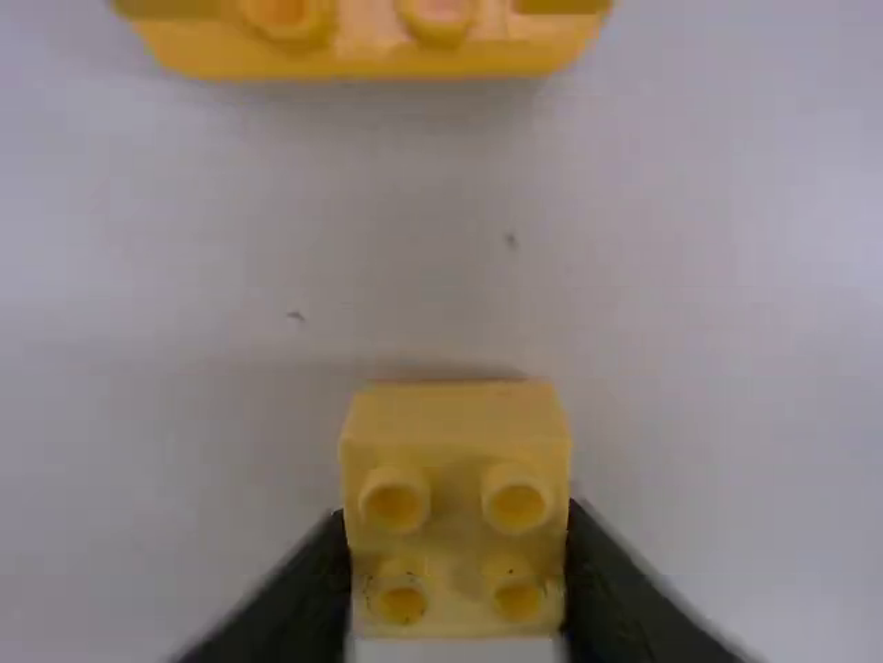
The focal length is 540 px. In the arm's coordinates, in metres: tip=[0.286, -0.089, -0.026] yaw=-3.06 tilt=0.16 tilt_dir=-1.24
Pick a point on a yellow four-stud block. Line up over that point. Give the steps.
Yellow four-stud block: at (455, 471)
Spot straight below the gripper: (456, 532)
Offset right in the picture ≈ 0.000 m
Offset up in the picture ≈ 0.022 m
Picture right, in the arm's axes = (cos(yaw), sin(yaw)) = (cos(-3.06), sin(-3.06)) = (-0.997, -0.082)
Picture up, in the arm's axes = (-sin(yaw), cos(yaw)) = (0.082, -0.997)
Move = offset right × picture right + offset up × picture up = 0.000 × (-0.997, -0.082) + 0.022 × (0.082, -0.997) = (0.002, -0.022) m
New position = tip + move = (0.286, -0.089) + (0.002, -0.022) = (0.288, -0.111) m
Distance to move = √(0.002² + (-0.022)²) = 0.022 m
Lined up already (within 0.02 m)? 0.022 ≥ 0.02, so no
